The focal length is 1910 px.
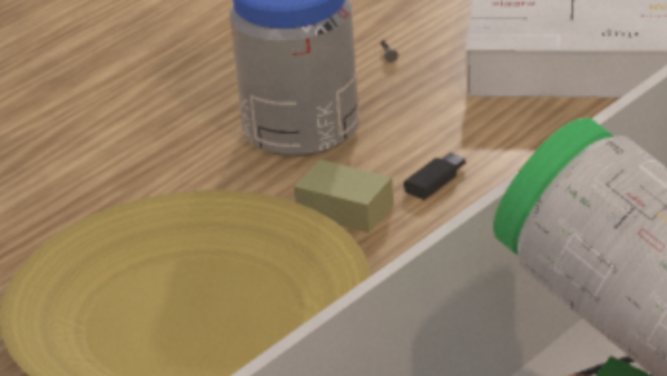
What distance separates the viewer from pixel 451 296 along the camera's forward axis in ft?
3.045

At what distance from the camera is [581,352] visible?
1.010 meters

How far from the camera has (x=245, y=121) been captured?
3.931ft

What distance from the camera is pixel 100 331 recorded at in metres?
1.053

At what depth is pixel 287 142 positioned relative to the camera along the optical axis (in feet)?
3.883

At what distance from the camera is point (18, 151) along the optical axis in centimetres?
122.3

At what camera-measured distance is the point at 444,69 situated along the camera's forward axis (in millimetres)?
1274
